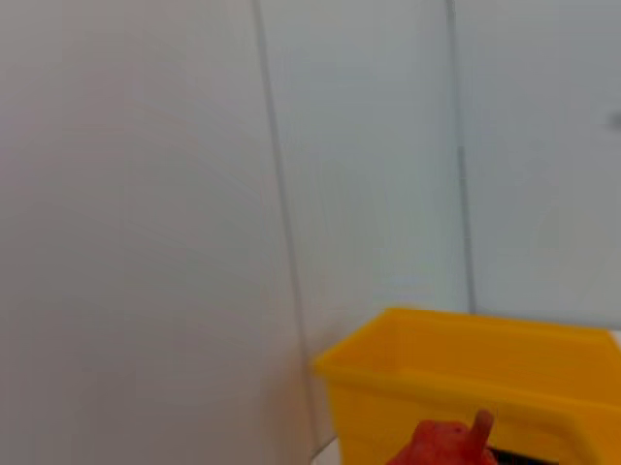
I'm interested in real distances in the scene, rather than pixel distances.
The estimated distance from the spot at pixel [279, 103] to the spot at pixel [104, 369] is 0.280 m.
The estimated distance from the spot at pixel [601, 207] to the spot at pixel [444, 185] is 0.195 m.
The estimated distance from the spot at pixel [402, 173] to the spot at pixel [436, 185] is 0.103 m.
